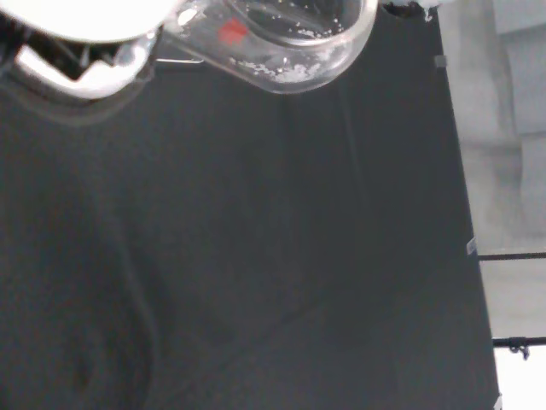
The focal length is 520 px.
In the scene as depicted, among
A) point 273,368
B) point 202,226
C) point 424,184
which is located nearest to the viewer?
point 202,226

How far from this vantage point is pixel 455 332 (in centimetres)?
74.7

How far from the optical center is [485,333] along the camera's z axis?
2.727 feet

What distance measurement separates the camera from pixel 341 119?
1.830ft

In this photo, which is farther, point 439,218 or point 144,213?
point 439,218

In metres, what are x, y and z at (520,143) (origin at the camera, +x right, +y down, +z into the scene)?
(0.531, -0.134, 1.139)

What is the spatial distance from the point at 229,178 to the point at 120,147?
0.101m

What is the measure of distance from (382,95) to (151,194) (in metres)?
0.365

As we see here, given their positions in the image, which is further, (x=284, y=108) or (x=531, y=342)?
(x=531, y=342)

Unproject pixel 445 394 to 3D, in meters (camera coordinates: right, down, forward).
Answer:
(0.229, 0.253, 0.706)

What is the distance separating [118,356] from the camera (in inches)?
13.24

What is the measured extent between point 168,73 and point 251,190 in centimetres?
11.7

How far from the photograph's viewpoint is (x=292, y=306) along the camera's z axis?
0.473 metres

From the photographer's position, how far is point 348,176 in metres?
0.560

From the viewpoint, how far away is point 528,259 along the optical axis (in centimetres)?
160.1

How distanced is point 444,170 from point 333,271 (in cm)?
31.8

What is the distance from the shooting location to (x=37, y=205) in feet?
0.995

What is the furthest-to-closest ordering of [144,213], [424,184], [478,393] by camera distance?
[478,393] → [424,184] → [144,213]

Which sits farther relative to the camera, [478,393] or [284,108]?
[478,393]

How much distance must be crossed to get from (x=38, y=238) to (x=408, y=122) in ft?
1.649

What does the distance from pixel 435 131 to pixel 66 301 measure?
0.575m

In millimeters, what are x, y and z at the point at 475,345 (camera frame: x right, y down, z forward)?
(305, 213, 800)

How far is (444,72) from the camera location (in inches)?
30.85
